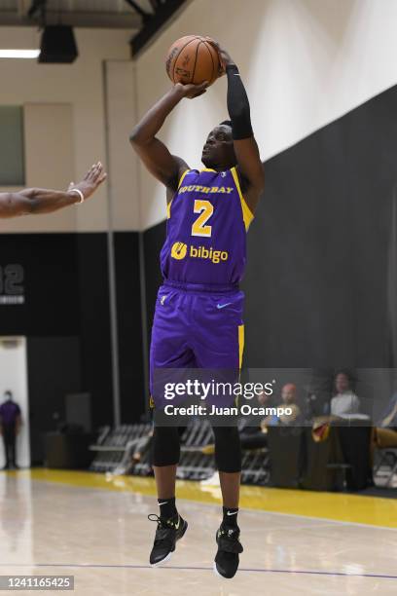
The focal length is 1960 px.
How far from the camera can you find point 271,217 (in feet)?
95.9

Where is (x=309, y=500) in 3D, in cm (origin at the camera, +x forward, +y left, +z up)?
(2183, -124, -225)

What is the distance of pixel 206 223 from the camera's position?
10219 mm

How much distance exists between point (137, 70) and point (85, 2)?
182 cm

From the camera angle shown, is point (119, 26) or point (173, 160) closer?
point (173, 160)

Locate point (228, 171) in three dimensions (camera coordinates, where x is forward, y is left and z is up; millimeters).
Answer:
(10437, -158, 671)

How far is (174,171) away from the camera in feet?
34.8

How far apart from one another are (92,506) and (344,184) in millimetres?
5433

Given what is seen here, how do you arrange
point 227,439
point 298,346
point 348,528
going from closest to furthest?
1. point 227,439
2. point 348,528
3. point 298,346

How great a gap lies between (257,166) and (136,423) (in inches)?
1216

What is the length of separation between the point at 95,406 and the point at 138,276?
9.75ft

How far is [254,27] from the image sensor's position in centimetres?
2995

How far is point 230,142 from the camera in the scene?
10.6 m

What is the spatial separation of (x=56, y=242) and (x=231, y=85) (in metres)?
32.8

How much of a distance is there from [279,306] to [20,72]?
48.1 feet

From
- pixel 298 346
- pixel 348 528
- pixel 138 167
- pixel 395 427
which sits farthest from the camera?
pixel 138 167

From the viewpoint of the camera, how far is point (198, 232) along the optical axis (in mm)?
10195

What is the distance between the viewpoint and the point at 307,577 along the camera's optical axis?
40.4 feet

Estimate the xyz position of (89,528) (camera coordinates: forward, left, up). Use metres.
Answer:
(18.50, 1.03, -2.17)

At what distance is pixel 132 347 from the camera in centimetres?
4156

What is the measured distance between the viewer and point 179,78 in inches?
407

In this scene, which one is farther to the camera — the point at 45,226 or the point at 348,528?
the point at 45,226

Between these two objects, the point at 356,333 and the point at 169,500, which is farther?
the point at 356,333
